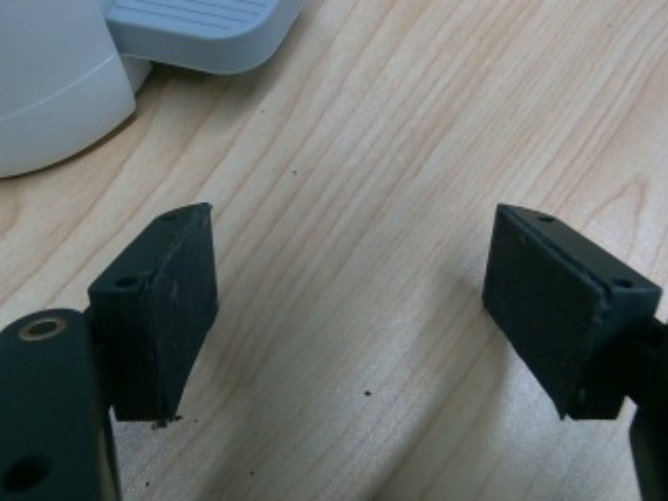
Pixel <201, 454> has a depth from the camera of 90 mm.
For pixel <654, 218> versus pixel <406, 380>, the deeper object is pixel <654, 218>.
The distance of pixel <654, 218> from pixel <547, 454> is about 68 mm.
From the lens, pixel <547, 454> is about 93 mm away.
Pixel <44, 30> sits 90 mm from the camera.
